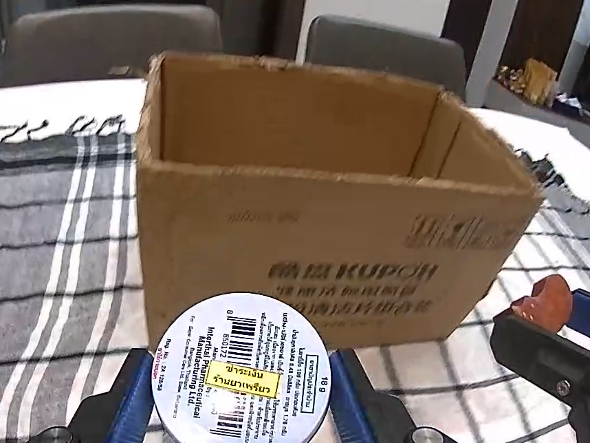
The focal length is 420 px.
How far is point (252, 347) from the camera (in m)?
0.113
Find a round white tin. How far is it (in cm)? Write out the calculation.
Position in the image: (241, 381)
Edge pixels: (152, 381), (330, 381)
Size in the image = 330 - 152 = 178 px
Real size ~ 4.8 cm
Depth = focal length * real size / size in the image = 420 * 4.8 / 178 = 11.3 cm
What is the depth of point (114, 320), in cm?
29.4
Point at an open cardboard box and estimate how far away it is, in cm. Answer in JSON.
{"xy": [335, 204], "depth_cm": 19.3}
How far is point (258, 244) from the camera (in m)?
0.207
